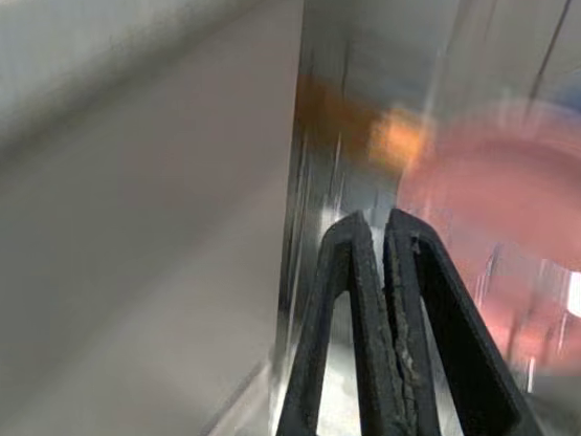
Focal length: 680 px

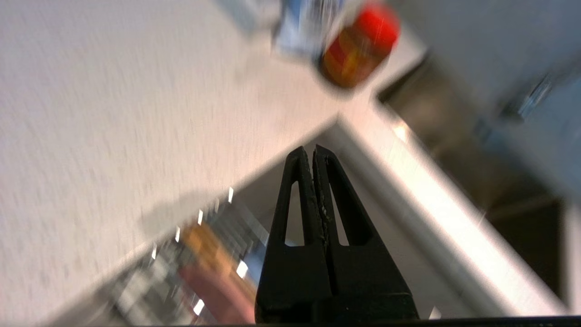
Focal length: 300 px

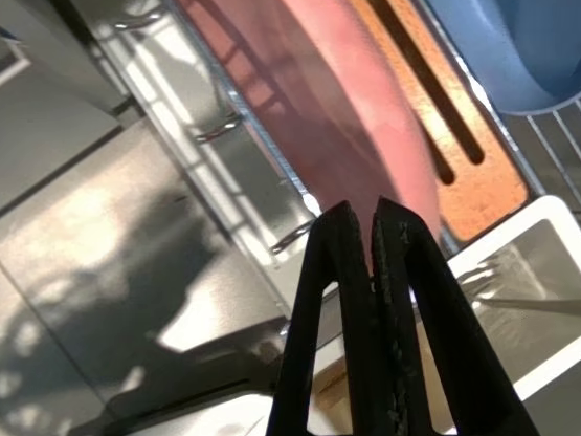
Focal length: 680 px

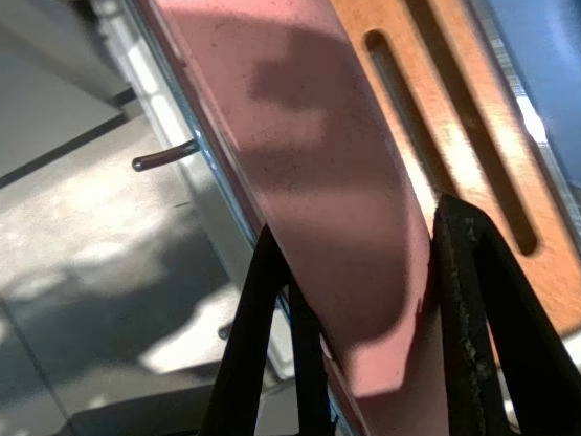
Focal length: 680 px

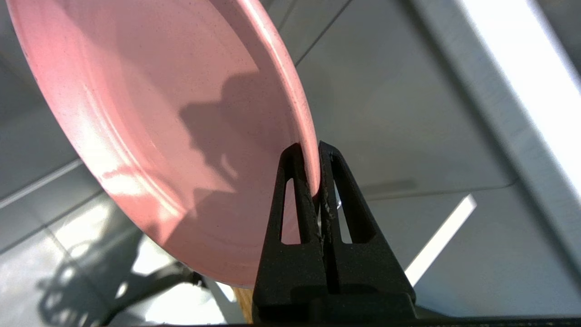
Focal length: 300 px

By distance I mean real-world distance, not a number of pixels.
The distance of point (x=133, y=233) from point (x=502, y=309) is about 93.1 centimetres.
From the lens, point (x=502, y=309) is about 54.3 centimetres away.
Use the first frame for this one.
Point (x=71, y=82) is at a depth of 21.0 centimetres.
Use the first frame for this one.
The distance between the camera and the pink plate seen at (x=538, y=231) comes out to 51.4 centimetres.
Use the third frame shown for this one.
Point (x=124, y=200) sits 88.7 centimetres from the camera.
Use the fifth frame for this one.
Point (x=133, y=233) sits 88.4 centimetres from the camera.
